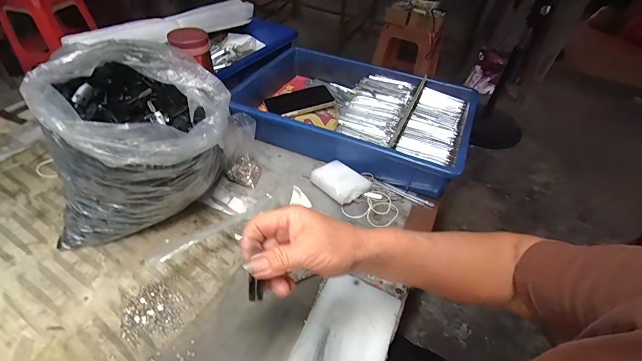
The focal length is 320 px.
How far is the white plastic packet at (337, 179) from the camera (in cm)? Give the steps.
Endpoints: (315, 168), (357, 197)
Actual span: about 8.5 cm
Apparent span = sqrt((357 - 315)^2 + (197 - 168)^2) = 51 px
Distance = focal length * actual span / apparent span = 320 * 8.5 / 51 = 53.3 cm
